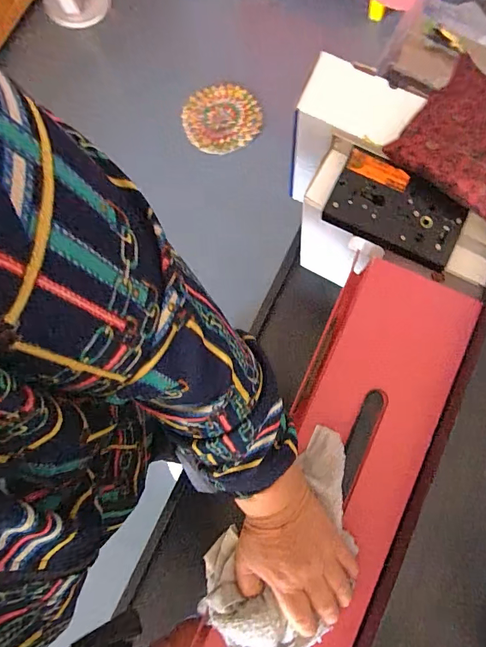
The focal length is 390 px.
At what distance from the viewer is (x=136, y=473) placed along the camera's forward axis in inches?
15.00

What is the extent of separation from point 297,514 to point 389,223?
0.37 metres

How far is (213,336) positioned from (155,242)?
6.2 centimetres

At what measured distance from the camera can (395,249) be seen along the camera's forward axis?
50.0 centimetres

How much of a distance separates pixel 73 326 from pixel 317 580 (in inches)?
12.79

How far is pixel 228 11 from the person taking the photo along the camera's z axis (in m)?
1.83

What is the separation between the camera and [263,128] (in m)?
1.53

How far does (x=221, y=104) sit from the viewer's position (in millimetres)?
1584

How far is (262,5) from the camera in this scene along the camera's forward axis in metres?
1.79

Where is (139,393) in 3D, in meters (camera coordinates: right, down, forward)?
(-0.053, 0.044, 0.240)

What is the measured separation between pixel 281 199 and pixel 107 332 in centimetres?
131.3

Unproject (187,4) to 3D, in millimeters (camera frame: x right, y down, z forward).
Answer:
(-166, -1292, 1851)

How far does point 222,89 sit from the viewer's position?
1.59 metres

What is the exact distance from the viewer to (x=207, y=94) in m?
1.60

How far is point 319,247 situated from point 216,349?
531mm

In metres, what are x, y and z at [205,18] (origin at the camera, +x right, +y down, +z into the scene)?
(-0.096, -1.260, 1.866)

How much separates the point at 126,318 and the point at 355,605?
1.363 ft

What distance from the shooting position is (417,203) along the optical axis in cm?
49.3
